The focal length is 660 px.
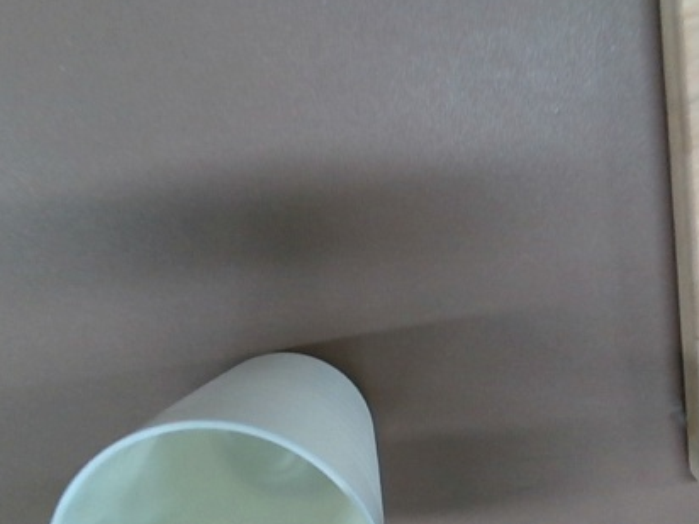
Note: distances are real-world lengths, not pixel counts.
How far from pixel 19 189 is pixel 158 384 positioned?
0.244ft

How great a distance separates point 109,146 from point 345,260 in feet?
0.261

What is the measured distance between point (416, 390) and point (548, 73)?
108 mm

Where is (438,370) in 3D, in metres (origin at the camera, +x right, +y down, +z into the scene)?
(0.029, 0.036, 0.212)

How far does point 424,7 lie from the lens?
195mm

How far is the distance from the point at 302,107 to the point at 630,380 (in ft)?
0.446

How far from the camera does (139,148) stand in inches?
8.32

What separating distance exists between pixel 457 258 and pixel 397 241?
0.77 inches

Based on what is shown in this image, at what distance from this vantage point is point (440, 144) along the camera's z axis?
201 mm

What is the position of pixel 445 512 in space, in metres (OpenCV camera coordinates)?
(0.033, 0.087, 0.220)

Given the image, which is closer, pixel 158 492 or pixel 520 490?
pixel 158 492

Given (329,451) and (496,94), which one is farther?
(496,94)

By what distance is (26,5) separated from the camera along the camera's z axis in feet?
0.682

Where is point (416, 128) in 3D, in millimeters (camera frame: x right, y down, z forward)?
(21, -40, 201)

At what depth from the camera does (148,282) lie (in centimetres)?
21.8

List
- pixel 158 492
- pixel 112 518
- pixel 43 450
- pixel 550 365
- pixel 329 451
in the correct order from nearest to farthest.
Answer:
pixel 329 451 → pixel 112 518 → pixel 158 492 → pixel 550 365 → pixel 43 450

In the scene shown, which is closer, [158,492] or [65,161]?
[158,492]

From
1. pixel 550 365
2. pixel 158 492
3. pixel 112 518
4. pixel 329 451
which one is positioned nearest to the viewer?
pixel 329 451

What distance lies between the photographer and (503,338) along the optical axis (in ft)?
0.684

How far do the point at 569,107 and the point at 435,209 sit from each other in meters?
0.051

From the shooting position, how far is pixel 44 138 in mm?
214

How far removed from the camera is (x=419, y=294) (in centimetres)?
20.9

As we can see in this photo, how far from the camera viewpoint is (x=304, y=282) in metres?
0.213
